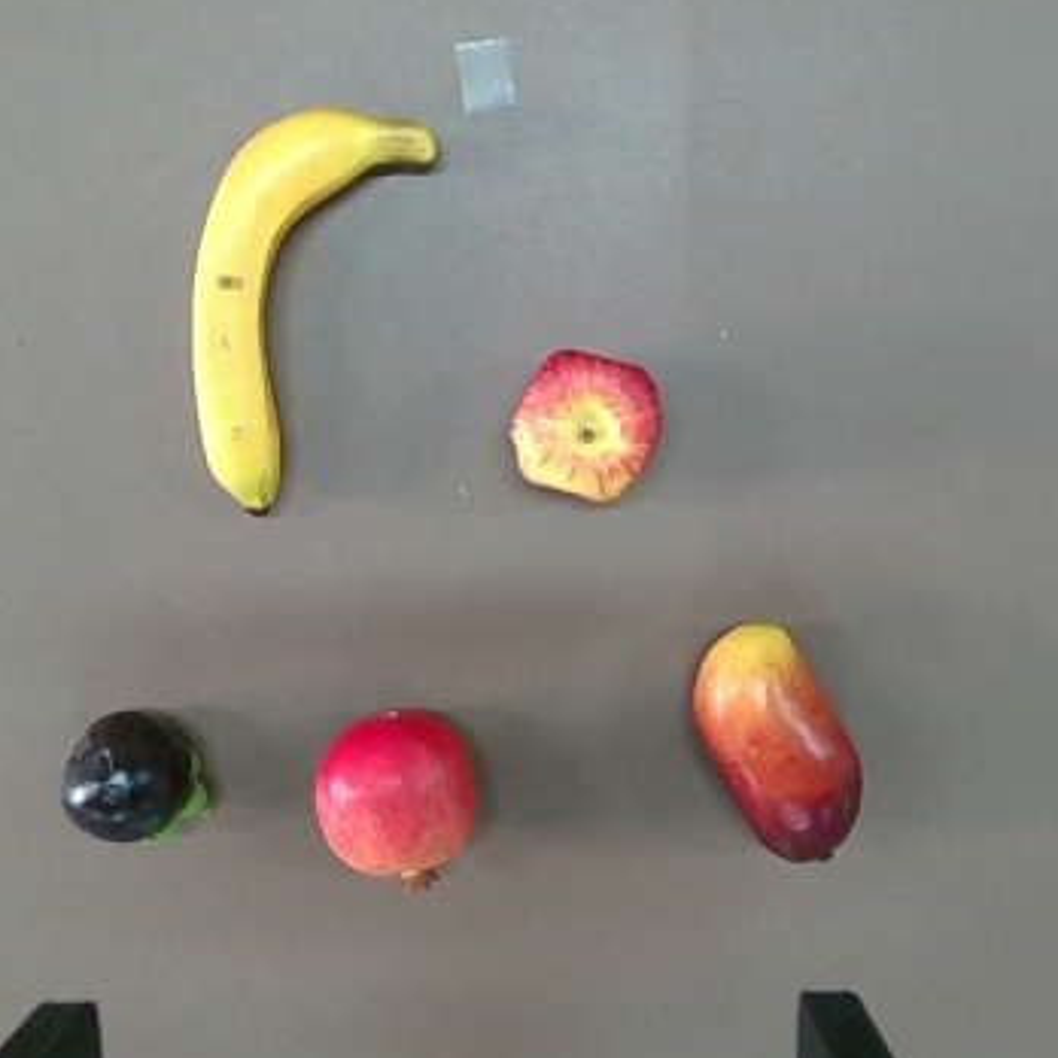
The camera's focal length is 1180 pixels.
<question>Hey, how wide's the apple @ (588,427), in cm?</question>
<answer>~6.0 cm</answer>
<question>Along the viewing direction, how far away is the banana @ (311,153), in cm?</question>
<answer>~51.2 cm</answer>
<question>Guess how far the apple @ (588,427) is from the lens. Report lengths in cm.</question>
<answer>~50.5 cm</answer>
